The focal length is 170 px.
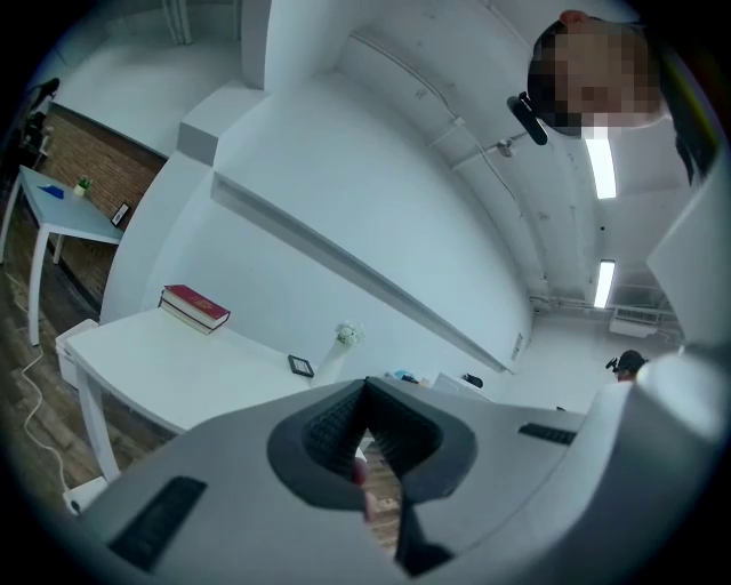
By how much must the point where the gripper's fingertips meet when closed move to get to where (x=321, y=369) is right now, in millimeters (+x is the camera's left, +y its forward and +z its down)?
(190, 562, 272)

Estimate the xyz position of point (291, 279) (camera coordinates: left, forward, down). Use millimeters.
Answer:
(537, 1204, -93)

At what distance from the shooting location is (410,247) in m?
1.443

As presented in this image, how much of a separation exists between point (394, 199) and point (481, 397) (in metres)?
1.653

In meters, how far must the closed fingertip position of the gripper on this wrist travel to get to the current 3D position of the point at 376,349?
1.491

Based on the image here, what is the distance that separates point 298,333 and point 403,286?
0.929 metres

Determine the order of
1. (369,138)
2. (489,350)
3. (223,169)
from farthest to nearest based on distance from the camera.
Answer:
(489,350) > (369,138) > (223,169)

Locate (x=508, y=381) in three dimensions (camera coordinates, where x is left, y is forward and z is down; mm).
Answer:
(-3211, 2925, 1994)

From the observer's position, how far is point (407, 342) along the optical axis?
65.31 inches

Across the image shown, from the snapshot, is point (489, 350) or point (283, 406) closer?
point (283, 406)

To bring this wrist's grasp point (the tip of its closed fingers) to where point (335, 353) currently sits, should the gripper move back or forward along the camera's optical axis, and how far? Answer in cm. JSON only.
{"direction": "forward", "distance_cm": 57.2}

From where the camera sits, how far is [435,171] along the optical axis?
1.532m

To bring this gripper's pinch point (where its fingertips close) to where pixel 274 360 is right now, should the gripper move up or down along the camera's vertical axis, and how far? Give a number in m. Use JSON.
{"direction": "down", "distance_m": 0.264}

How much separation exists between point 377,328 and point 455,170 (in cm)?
200.1

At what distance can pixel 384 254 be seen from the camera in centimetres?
134.0

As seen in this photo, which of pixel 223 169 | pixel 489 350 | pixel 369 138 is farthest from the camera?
pixel 489 350

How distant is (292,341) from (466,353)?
2.189m

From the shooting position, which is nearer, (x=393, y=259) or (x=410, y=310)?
(x=393, y=259)

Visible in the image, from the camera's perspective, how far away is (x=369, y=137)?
47.47 inches

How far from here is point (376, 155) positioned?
1248mm

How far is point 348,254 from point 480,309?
181.7cm

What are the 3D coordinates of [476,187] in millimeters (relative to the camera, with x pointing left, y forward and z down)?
(-1399, 1739, -1307)

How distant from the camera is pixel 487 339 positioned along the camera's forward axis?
2114mm

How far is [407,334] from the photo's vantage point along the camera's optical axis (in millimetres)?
1651

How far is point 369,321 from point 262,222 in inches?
45.69

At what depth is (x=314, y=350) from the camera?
1300mm

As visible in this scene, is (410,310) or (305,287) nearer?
(305,287)
